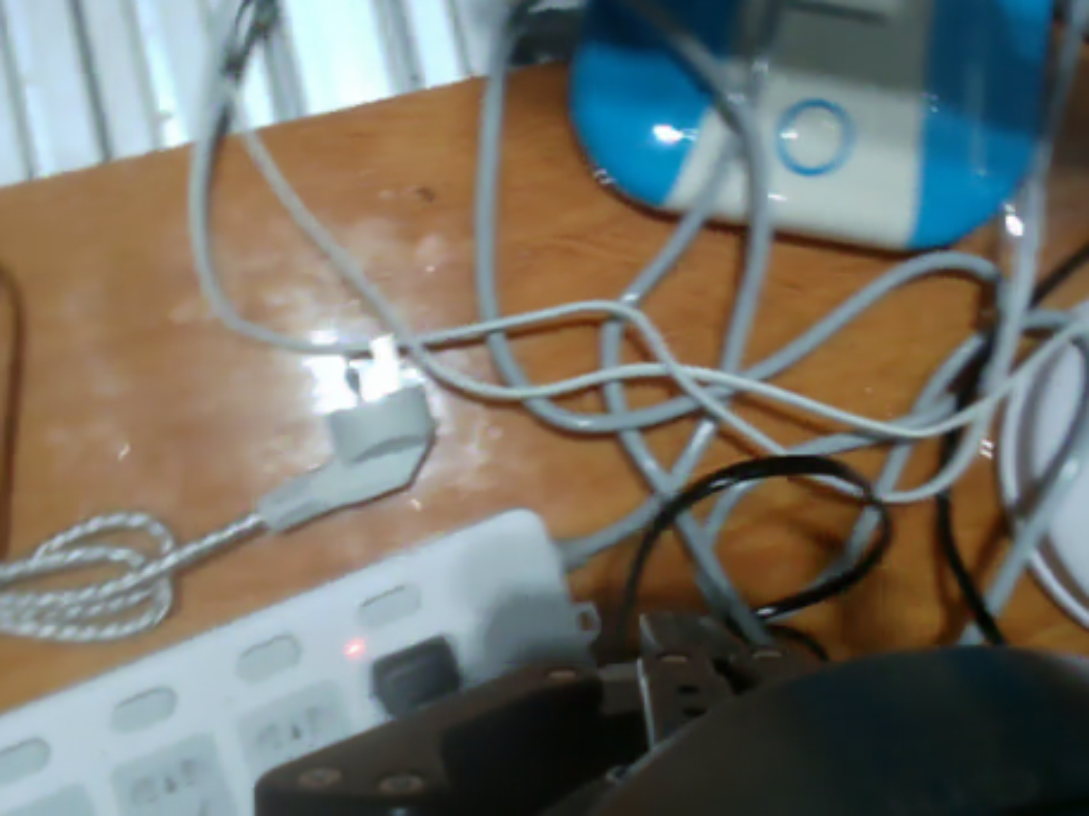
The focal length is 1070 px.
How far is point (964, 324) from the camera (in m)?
0.413
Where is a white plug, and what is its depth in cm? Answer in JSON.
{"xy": [384, 427], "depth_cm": 35.9}
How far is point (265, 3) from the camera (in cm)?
40.6
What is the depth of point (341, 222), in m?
0.397
